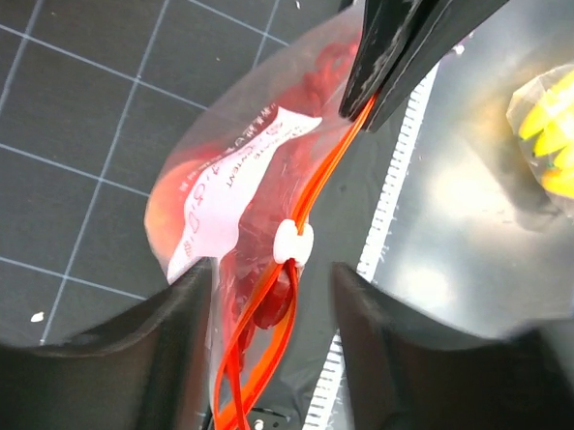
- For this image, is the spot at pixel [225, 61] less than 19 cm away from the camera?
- no
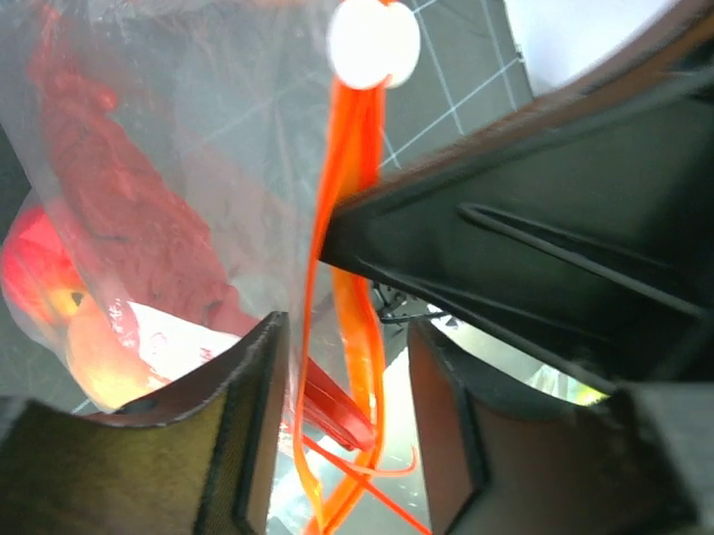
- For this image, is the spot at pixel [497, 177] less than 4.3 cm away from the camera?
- no
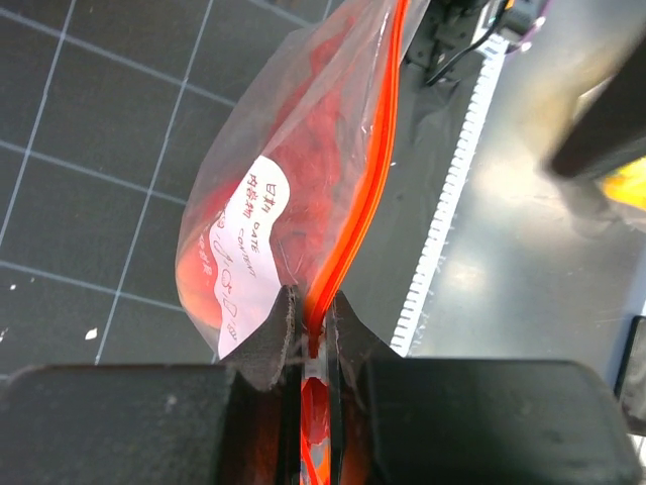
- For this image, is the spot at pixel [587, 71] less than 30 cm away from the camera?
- no
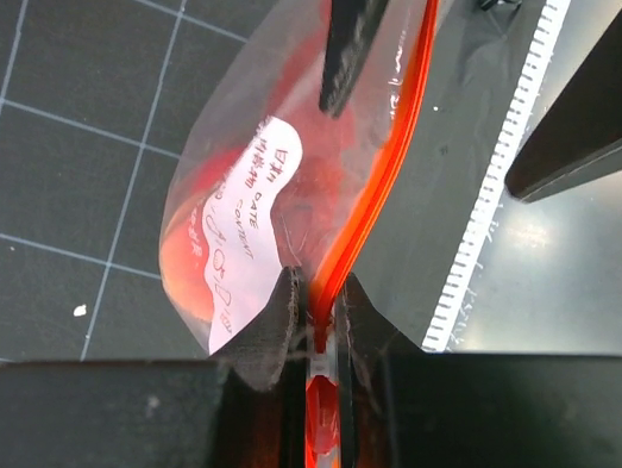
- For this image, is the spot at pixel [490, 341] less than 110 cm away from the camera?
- yes
